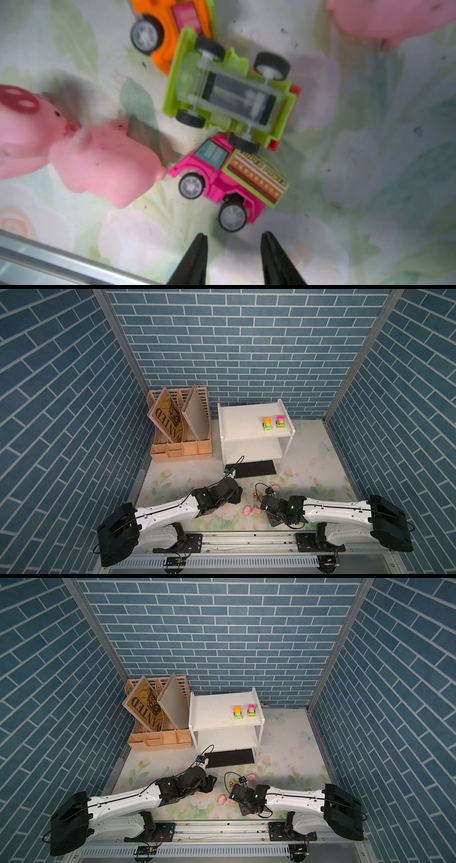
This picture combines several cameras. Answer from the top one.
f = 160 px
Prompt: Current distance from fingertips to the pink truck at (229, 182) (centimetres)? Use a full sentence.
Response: Measured from the fingertips, the pink truck at (229, 182) is 3.9 cm away.

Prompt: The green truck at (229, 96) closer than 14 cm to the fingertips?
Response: Yes

